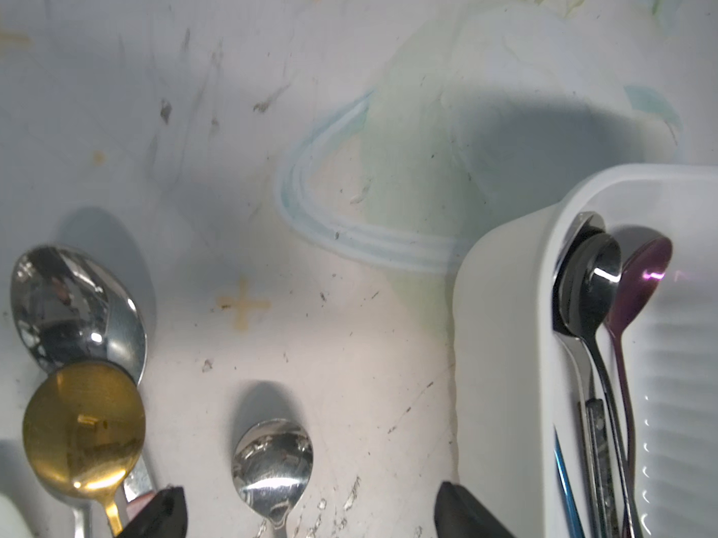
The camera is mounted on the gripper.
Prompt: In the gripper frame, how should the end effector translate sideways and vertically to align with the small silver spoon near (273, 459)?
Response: Left: 1.6cm, then down: 3.2cm

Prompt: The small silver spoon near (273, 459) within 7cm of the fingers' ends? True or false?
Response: True

